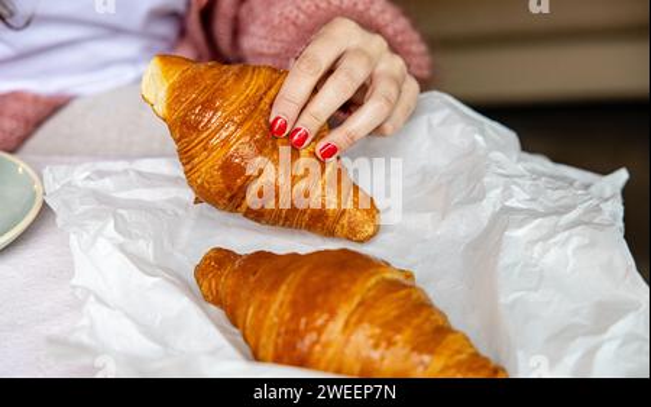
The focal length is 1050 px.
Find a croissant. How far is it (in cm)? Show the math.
Position in the image: (337, 315)
Endpoints: (196, 274), (505, 372)
Size in pixels = sqrt((505 - 196)^2 + (372 - 274)^2) = 324 px
True size: about 16.0 cm
Distance from the camera = focal length * true size / size in pixels = 1050 * 16.0 / 324 = 51.9 cm
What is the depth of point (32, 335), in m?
0.571
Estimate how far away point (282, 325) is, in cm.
52.0
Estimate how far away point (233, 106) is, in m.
0.605
